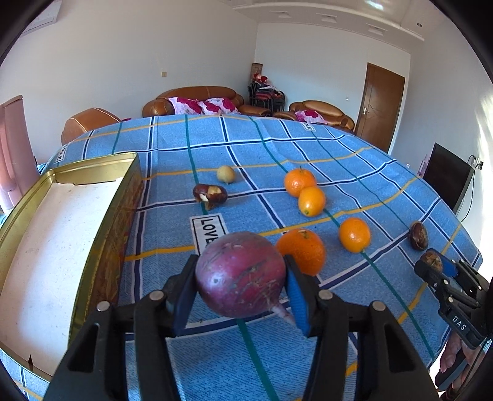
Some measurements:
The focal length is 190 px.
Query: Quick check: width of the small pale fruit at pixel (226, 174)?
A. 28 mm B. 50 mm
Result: A.
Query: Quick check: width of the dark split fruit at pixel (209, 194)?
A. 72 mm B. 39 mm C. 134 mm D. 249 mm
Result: B.
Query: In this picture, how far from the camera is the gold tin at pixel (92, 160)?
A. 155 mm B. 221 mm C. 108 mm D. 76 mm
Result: B.
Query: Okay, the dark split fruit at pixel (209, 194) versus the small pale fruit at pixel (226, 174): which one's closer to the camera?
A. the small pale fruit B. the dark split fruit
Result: B.
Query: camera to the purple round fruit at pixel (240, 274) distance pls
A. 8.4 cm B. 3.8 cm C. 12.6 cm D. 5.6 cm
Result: A.
